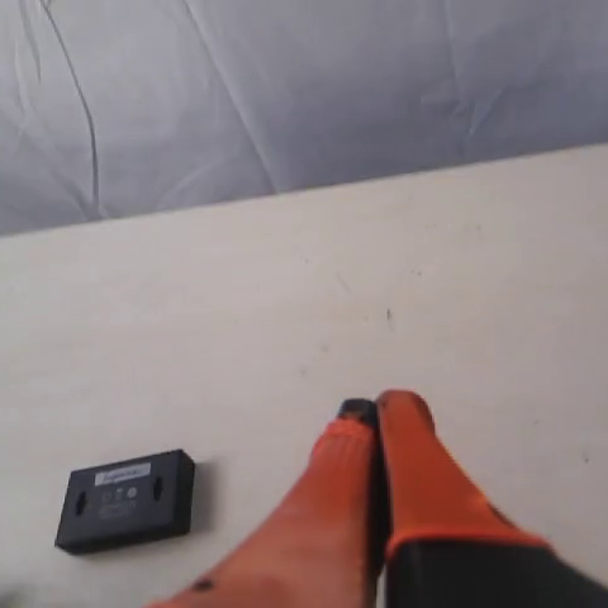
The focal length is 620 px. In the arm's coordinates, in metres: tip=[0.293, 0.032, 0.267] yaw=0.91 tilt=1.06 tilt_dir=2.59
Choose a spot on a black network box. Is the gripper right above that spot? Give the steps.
Black network box: at (127, 500)
Where the gripper would land: below the image
Gap right in the image ≈ -0.217 m
Gap up in the image ≈ 0.103 m
Image right, in the arm's axes = (cos(yaw), sin(yaw)) = (cos(0.91), sin(0.91)) = (0.614, 0.790)
Image up, in the arm's axes = (-sin(yaw), cos(yaw)) = (-0.790, 0.614)
Move = gap right × image right + gap up × image up = -0.217 × (0.614, 0.790) + 0.103 × (-0.790, 0.614) = (-0.215, -0.108) m
New position = tip + move = (0.293, 0.032) + (-0.215, -0.108) = (0.078, -0.076) m
Length of the move = √((-0.215)² + (-0.108)²) = 0.241 m
Lined up (within 0.02 m)? 0.241 ≥ 0.02, so no
